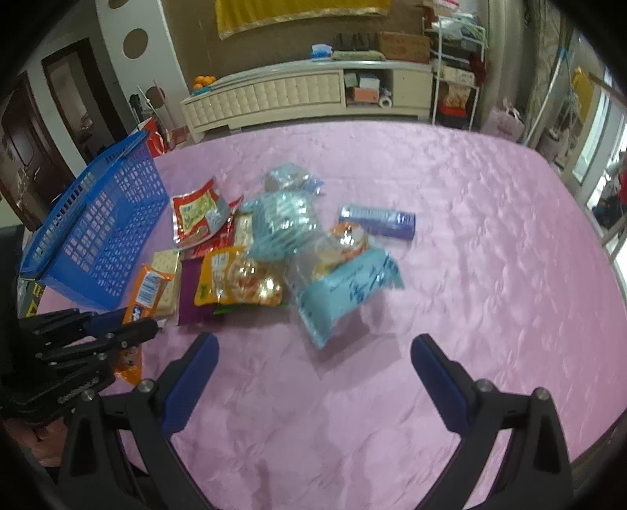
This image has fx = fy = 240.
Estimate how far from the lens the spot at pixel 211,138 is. It's roughly 56.2 in from the lens.
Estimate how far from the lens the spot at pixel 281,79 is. It's roughly 43.3 in from the lens.
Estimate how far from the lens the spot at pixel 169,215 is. It's roughly 12.0 in from the lens.
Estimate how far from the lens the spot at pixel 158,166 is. It's roughly 16.8 in from the lens.
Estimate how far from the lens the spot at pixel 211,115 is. It's roughly 50.7 in from the lens.
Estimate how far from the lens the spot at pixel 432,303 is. It's roughly 7.4 in from the lens.
